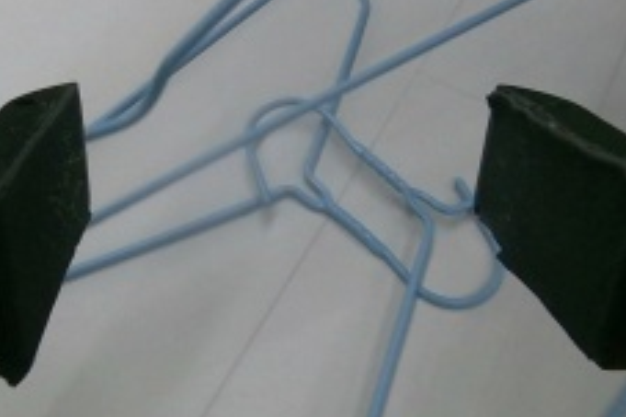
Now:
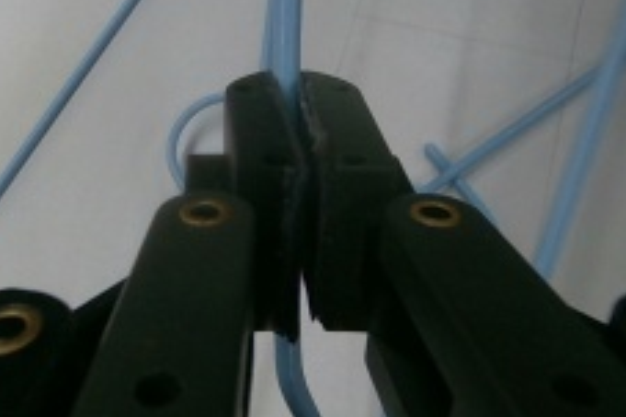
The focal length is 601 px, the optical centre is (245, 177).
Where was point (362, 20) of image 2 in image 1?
[422, 77]
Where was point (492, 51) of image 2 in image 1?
hidden
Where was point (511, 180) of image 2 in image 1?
hidden
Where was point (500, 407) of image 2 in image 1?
on the gripper
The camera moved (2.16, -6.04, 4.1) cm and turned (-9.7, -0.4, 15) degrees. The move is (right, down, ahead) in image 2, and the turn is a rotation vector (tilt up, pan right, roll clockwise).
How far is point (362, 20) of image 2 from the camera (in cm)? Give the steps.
Same point in image 1: (422, 77)
Lens distortion: small
With the camera's turn undone = (422, 77) rotated by (9.7, 0.4, -15) degrees = (388, -77)
Shift in y = -77 - 20 = -97 px
Pixels from centre = -77 - 177 = -254 px
Depth = (focal length * move down - pixels from centre * move ahead) / shift = (601 * (-6.04) - (-254) * 4.1) / (-97) = (-3630.04 - (-1041.4)) / (-97) = -2588.64 / (-97) = 26.7 cm
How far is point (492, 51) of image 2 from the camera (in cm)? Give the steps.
Same point in image 1: hidden, so can't triangulate
Estimated depth: about 25.3 cm
